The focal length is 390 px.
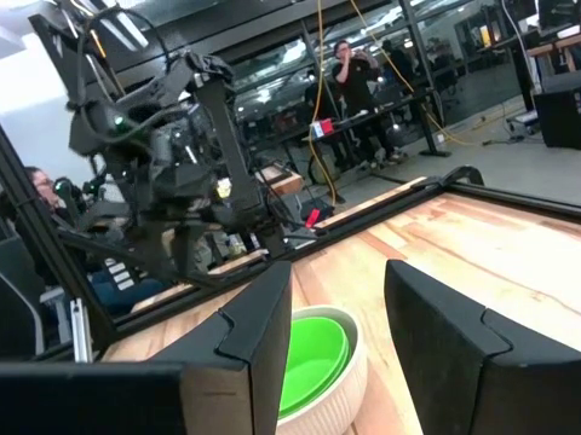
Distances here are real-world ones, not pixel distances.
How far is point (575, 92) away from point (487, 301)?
3119 millimetres

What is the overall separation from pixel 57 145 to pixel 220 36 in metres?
1.741

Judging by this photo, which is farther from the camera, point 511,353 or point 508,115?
point 508,115

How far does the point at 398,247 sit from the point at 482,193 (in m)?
0.189

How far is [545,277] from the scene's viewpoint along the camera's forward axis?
41.0cm

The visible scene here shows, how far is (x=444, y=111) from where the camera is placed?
4.237 meters

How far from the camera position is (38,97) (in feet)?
10.409

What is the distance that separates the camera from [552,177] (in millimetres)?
2571

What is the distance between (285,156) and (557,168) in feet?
8.118

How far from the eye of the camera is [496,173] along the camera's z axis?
121.05 inches

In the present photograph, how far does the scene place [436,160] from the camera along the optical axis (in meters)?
3.953

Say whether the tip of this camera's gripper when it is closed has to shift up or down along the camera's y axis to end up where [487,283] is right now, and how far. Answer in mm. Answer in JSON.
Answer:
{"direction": "down", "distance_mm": 58}

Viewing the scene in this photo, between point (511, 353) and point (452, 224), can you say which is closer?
point (511, 353)

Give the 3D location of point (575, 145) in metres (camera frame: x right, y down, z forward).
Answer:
(2.167, -0.547, 2.874)

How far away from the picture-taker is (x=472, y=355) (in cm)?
6.1

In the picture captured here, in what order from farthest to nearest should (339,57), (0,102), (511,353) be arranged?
1. (339,57)
2. (0,102)
3. (511,353)

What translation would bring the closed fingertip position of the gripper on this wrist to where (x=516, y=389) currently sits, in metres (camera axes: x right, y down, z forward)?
(0.015, 0.005, -0.057)

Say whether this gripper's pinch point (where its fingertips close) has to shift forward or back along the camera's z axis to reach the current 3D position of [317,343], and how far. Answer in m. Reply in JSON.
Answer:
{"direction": "forward", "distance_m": 0.264}

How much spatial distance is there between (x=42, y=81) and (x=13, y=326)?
6.269 ft

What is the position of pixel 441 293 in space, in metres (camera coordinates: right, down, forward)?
(0.032, 0.016, 0.082)

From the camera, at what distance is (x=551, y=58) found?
323.3 centimetres

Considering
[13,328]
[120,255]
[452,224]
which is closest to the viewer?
[452,224]

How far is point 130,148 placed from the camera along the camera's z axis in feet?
1.702

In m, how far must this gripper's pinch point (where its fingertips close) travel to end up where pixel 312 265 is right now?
0.618

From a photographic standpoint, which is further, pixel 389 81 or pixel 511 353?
pixel 389 81

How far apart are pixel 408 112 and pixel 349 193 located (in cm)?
125.0

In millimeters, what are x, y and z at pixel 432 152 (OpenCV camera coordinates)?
(1554, -707, 4235)
